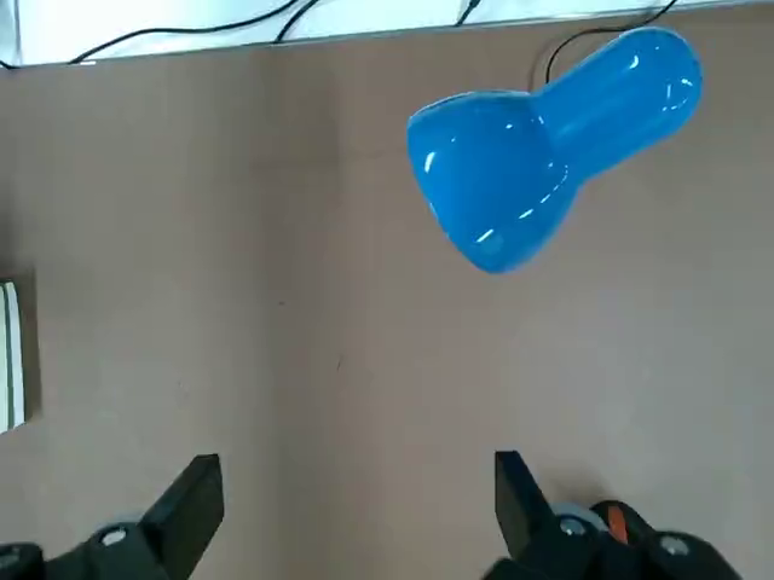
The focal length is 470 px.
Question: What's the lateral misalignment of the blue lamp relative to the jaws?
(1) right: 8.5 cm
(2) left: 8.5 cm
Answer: 1

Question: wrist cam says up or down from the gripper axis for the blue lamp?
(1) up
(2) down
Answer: 1

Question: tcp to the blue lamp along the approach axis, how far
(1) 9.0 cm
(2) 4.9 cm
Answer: 1

